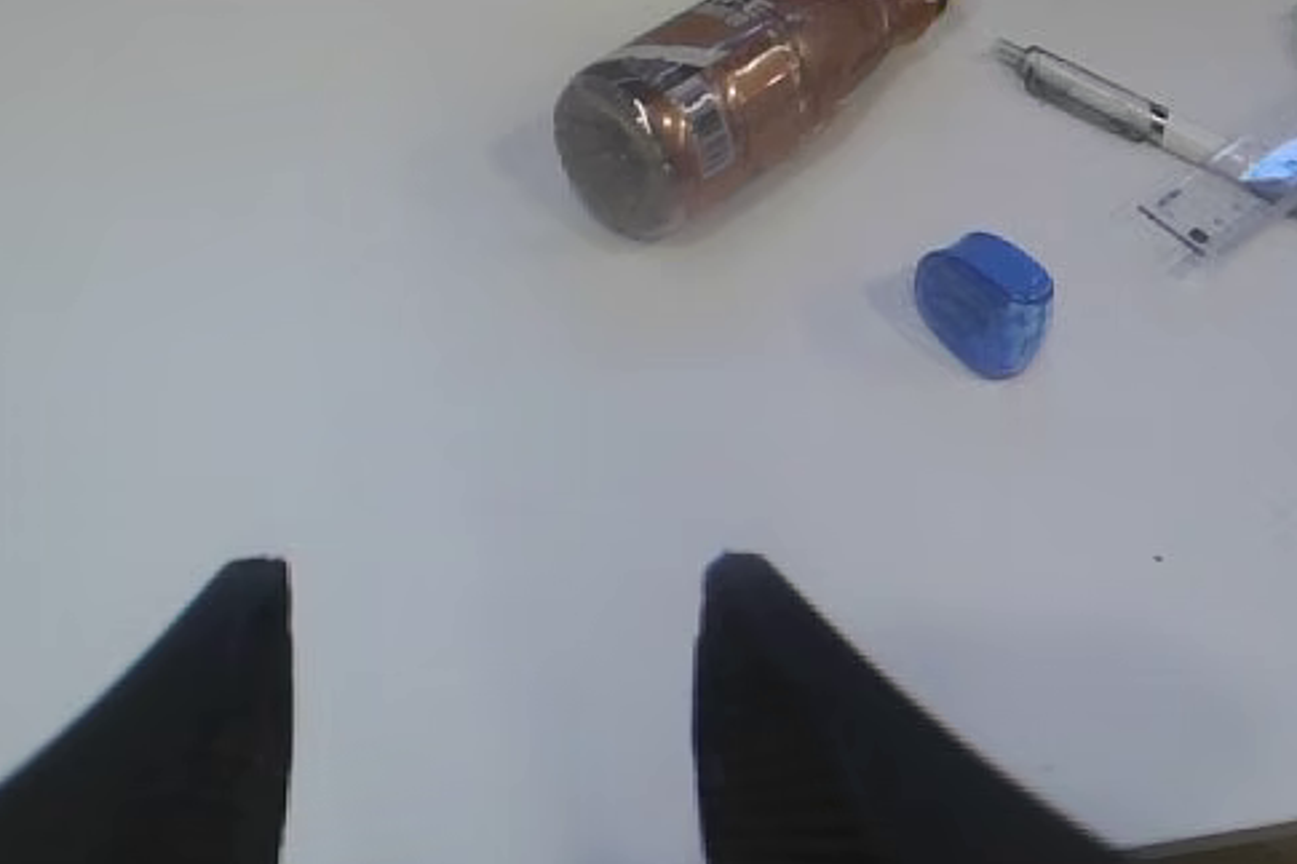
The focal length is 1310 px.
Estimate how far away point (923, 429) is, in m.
0.387
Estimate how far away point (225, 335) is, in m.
0.411
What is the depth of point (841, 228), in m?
0.434
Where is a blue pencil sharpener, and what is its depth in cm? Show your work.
Position in the image: (982, 292)
Edge pixels: (939, 250), (1037, 348)
Apparent size = sqrt((1037 - 939)^2 + (348 - 250)^2) = 139 px
Actual size ≈ 4.0 cm
Distance from the camera = focal length * actual size / apparent size = 1310 * 4.0 / 139 = 37.7 cm
